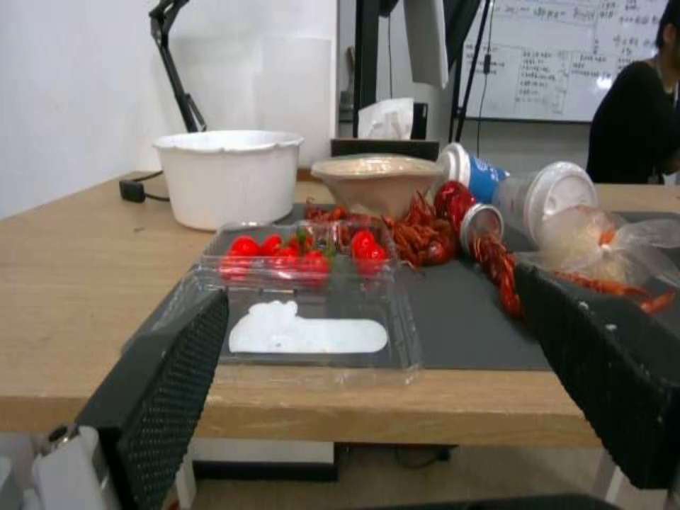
(1) depth from camera for point 269,458
Solution: 105.1 cm
(2) Farther one, point 318,463 or point 56,27?
Solution: Point 318,463
(3) Which is closer to the camera if you compare point 446,95 and point 91,37?
Solution: Point 91,37
(4) Pick the nearer of point 402,457 and point 630,83.
Solution: Point 402,457
